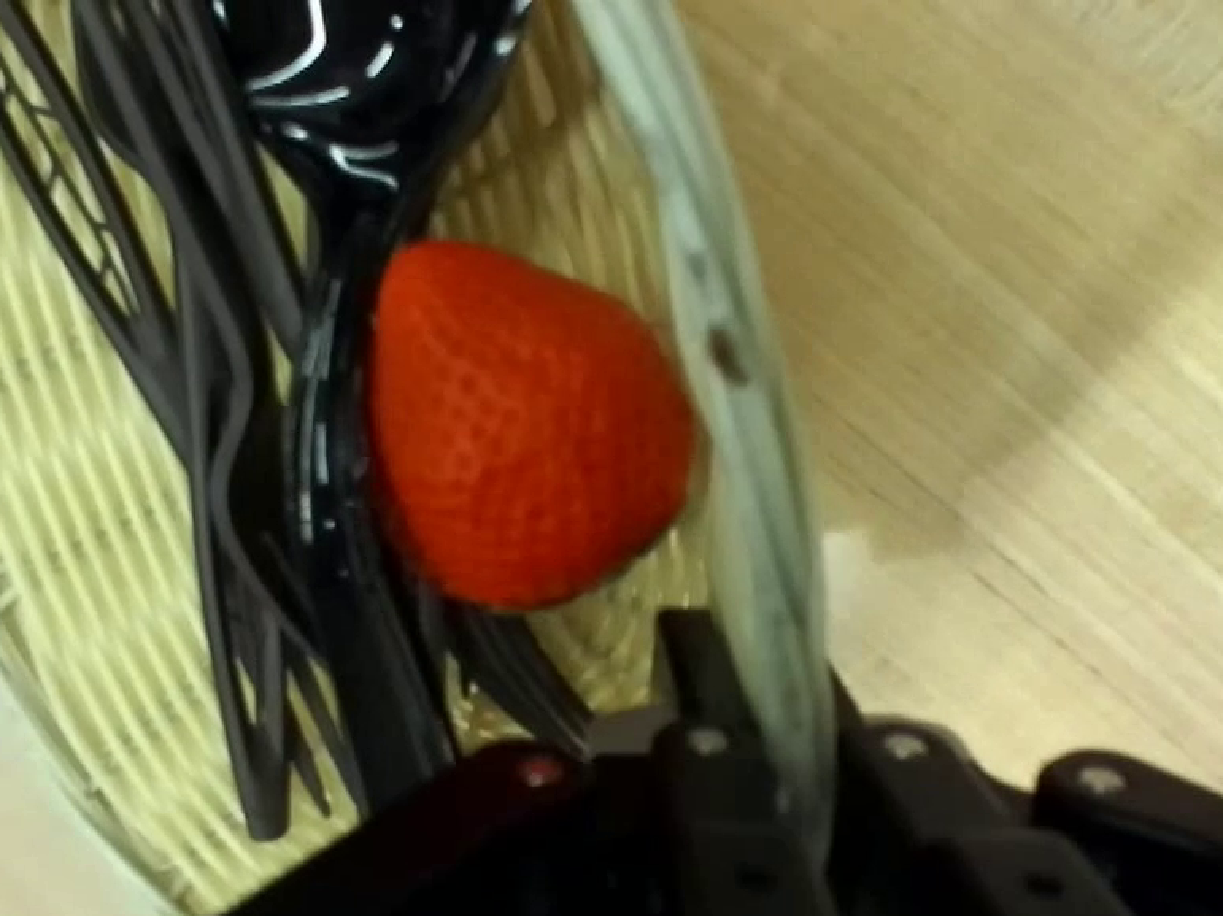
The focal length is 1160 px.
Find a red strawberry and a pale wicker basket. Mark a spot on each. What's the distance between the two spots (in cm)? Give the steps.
Red strawberry: at (534, 429), depth ≈ 15.1 cm
Pale wicker basket: at (10, 459), depth ≈ 21.8 cm
Gap across the image ≈ 9.8 cm
Depth gap = 21.8 - 15.1 = 6.7 cm
Total distance = √(gap across the image² + depth gap²) = √(9.8² + 6.7²) = 11.9 cm
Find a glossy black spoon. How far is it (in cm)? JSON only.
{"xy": [329, 413], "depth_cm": 16.9}
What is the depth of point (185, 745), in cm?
22.2
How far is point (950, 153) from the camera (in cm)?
19.6
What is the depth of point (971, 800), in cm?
11.6
